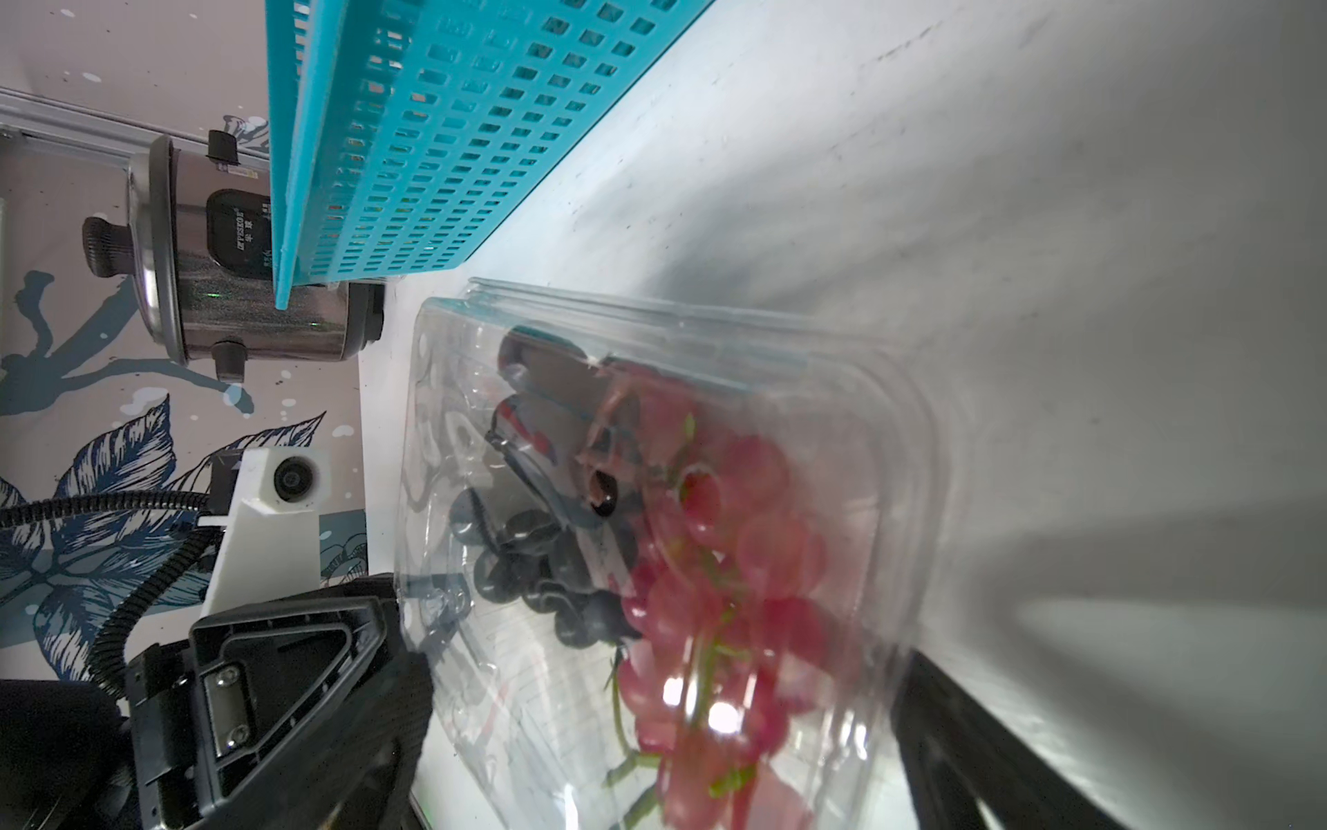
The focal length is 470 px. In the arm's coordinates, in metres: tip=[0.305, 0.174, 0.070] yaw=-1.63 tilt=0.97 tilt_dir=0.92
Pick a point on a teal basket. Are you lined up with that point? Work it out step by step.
Teal basket: at (430, 105)
Going straight down, the gripper lands at: (819, 605)
Gap right in the image ≈ -0.098 m
Gap up in the image ≈ 0.148 m
Image right, in the arm's axes = (cos(yaw), sin(yaw)) = (cos(-1.63), sin(-1.63)) = (-0.059, -0.998)
Image up, in the arm's axes = (-sin(yaw), cos(yaw)) = (0.998, -0.059)
Move = gap right · image right + gap up · image up = -0.098 · (-0.059, -0.998) + 0.148 · (0.998, -0.059) = (0.153, 0.089) m
Goal = tip + move = (0.305, 0.174) + (0.153, 0.089) = (0.458, 0.263) m
Length of the move = √(0.153² + 0.089²) = 0.177 m
Lined up (within 0.02 m)? 0.177 ≥ 0.02, so no
